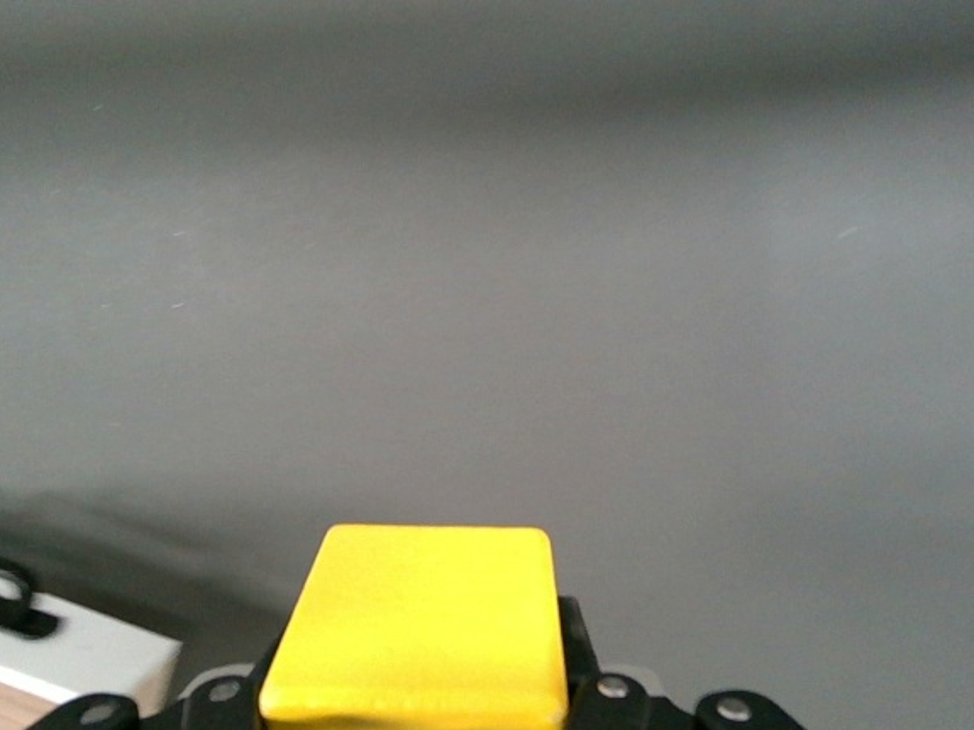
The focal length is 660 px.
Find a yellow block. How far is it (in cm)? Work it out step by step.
Location: (415, 693)
Opposite edges: (271, 669), (563, 669)
Size in the image = 563 − 271 = 292 px
Real size ≈ 5.4 cm
Distance = focal length × real size ÷ size in the image = 660 × 5.4 ÷ 292 = 12.2 cm
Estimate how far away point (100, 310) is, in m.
0.527
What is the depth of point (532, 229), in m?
0.496
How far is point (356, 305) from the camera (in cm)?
51.2
